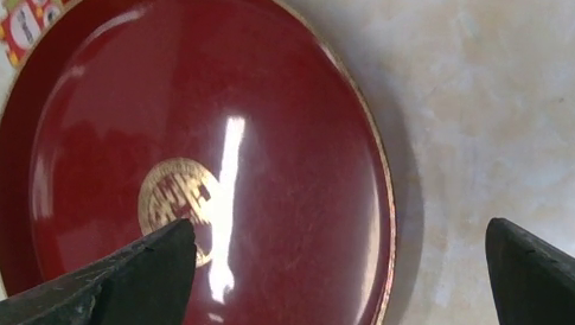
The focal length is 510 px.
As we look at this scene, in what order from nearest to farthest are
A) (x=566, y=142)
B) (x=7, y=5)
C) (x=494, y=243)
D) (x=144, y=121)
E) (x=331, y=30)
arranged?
1. (x=494, y=243)
2. (x=566, y=142)
3. (x=331, y=30)
4. (x=144, y=121)
5. (x=7, y=5)

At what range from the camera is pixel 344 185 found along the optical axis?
0.29 meters

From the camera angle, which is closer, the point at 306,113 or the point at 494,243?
the point at 494,243

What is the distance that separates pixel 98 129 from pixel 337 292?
203 mm

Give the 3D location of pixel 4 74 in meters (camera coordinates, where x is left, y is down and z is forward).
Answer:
(0.215, -0.068, 0.422)

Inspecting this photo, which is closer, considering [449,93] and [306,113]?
[449,93]

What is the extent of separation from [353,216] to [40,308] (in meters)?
0.21

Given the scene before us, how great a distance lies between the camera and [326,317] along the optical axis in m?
0.30

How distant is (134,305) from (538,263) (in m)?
0.09

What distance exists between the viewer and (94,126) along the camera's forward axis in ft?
1.24

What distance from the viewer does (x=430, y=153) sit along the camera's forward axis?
27.0 cm

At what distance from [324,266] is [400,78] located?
116 mm

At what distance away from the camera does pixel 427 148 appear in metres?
0.27

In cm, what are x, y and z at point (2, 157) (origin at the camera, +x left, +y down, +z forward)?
(20.3, -0.4, 39.8)

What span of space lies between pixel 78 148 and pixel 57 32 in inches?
3.18

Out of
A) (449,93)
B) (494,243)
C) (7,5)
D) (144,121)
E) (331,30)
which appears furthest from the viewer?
(7,5)

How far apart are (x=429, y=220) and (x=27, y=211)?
0.999ft

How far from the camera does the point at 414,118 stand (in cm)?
27.4

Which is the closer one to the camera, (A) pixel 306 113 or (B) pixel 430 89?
(B) pixel 430 89

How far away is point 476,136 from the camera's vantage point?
25.9 centimetres

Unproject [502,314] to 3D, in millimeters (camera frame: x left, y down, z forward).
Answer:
(-57, 40, 129)

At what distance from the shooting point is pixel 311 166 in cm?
29.9

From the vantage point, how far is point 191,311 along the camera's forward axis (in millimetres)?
346
